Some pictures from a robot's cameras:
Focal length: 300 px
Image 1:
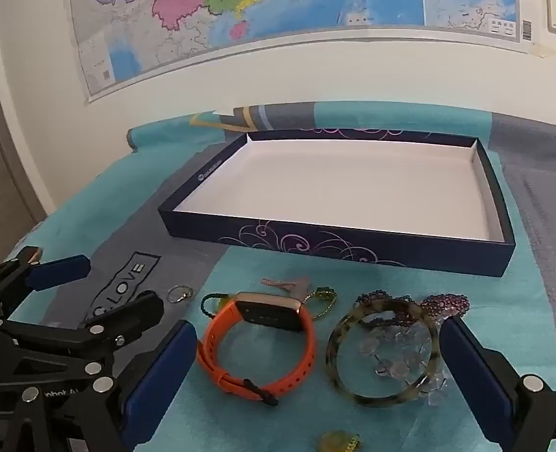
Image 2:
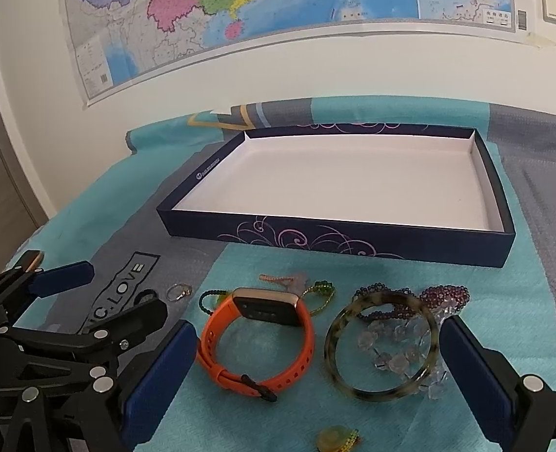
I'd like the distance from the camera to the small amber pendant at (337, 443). 10.4 centimeters
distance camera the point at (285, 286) 20.1 centimeters
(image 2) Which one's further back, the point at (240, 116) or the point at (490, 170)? the point at (240, 116)
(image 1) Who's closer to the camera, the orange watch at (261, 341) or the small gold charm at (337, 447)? the small gold charm
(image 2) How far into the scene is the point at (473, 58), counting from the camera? 28.5 centimeters
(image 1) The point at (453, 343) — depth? 8.9 centimeters
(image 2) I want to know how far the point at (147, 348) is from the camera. 18.4 centimeters
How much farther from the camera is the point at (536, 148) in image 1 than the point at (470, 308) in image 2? 14.0 centimeters
